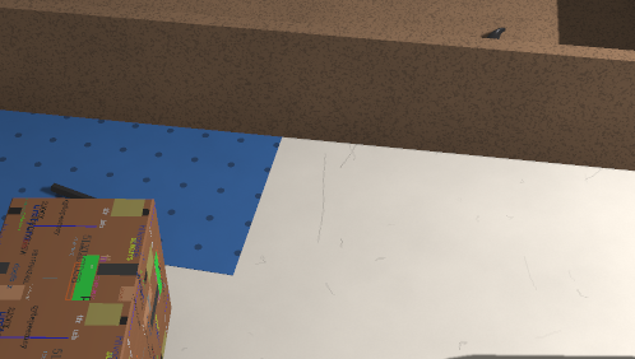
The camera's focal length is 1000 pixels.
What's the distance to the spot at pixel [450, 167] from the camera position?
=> Approximately 564 mm
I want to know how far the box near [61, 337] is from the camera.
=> Approximately 383 mm
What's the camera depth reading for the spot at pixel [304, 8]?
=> Approximately 674 mm
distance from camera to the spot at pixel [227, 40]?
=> Approximately 540 mm
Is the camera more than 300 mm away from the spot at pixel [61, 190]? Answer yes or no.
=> Yes
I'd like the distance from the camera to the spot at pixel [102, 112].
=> Approximately 591 mm
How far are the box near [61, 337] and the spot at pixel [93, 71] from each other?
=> Approximately 225 mm
